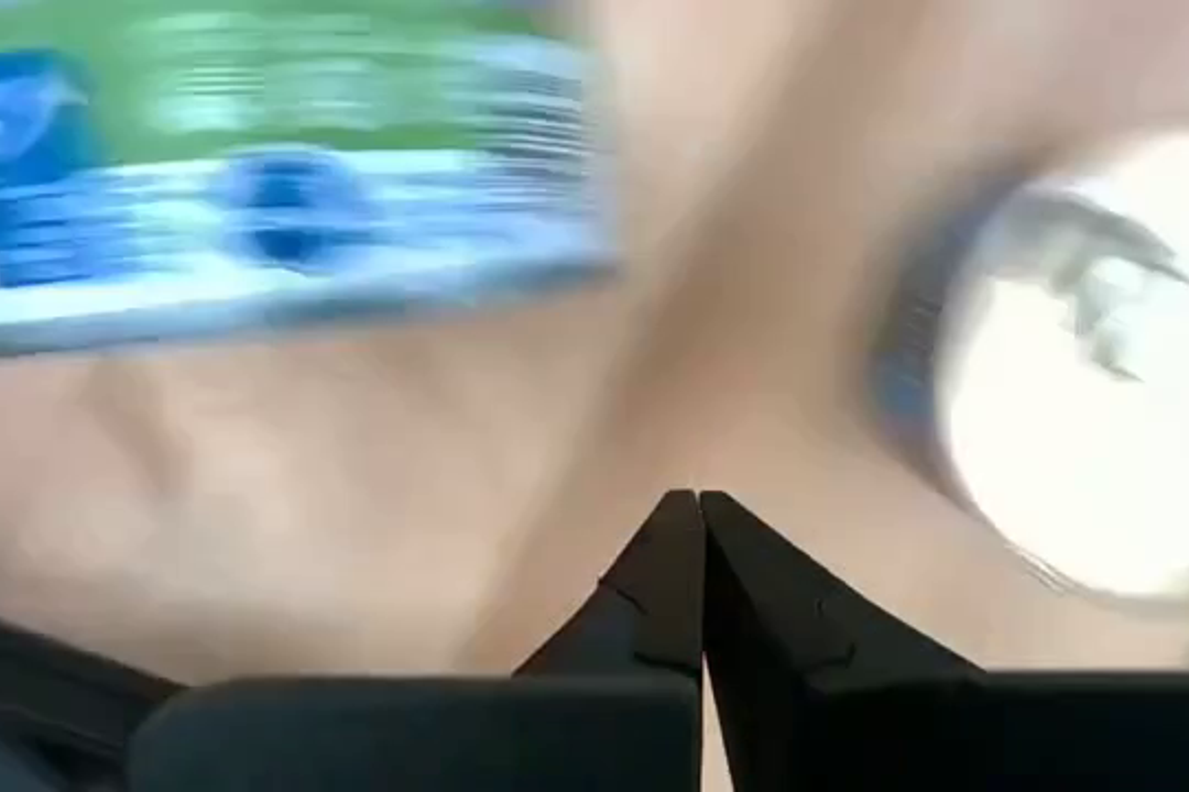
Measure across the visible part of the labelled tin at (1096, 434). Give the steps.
Actual size ~ 8.0 cm
Opposite edges: (1096, 148), (1096, 590)
Size in pixels = 590 - 148 = 442 px
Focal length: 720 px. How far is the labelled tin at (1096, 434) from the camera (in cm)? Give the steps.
Depth = focal length * actual size / size in pixels = 720 * 8.0 / 442 = 13.0 cm
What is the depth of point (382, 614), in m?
0.17
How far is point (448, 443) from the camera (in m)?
0.16
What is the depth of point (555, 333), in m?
0.15
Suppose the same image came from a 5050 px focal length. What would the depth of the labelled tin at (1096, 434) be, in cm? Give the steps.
Depth = focal length * actual size / size in pixels = 5050 * 8.0 / 442 = 91.4 cm
